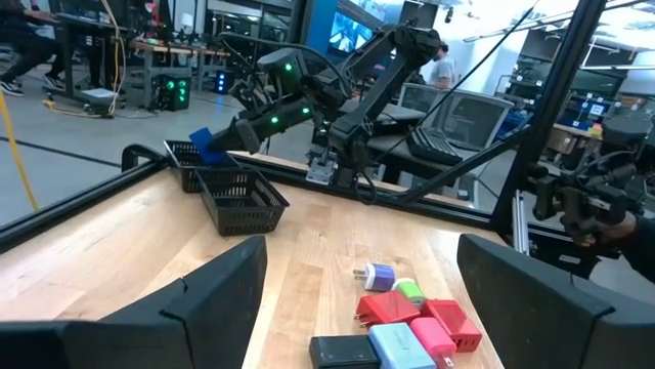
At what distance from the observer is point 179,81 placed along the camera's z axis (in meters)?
4.516

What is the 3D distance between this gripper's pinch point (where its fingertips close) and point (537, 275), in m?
0.051

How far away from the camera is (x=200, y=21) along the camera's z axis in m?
4.726

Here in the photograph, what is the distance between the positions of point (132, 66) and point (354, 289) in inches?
189.76

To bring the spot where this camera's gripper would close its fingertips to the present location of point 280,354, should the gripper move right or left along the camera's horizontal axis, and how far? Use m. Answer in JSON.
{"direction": "left", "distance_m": 0.058}

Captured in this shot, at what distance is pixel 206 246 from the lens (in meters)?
0.451

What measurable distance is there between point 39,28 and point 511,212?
481.6 centimetres

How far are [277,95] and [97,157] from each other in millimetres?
2739

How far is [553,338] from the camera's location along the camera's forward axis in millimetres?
67

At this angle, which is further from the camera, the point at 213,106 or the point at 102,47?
the point at 213,106

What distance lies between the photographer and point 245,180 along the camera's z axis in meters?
0.615

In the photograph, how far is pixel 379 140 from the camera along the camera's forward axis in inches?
41.03

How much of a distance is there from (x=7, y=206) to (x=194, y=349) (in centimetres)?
247.7

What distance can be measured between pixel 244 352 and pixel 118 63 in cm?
479.3

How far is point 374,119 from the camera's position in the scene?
2.322 feet

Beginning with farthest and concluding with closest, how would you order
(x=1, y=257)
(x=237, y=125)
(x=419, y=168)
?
(x=419, y=168) > (x=237, y=125) > (x=1, y=257)

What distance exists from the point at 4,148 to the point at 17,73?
1.722 metres

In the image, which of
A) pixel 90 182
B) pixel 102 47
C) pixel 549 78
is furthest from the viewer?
pixel 102 47

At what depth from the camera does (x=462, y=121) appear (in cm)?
195.6

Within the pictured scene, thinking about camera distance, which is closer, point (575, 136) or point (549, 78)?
point (549, 78)

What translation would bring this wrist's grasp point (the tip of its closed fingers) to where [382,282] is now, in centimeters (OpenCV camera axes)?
(5.8, 10.5, 32.4)

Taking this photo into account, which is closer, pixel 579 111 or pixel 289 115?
pixel 289 115

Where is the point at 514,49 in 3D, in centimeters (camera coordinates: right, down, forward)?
(223.1, -167.1, 397.8)

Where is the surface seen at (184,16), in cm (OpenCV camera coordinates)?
(-202.9, -238.0, 457.9)

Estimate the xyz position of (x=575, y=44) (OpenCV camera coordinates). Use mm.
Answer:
(457, -266, 610)

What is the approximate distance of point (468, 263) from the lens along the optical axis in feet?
0.327

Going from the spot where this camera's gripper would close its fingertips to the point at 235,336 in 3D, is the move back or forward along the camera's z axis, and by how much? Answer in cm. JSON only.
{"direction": "back", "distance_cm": 2.9}
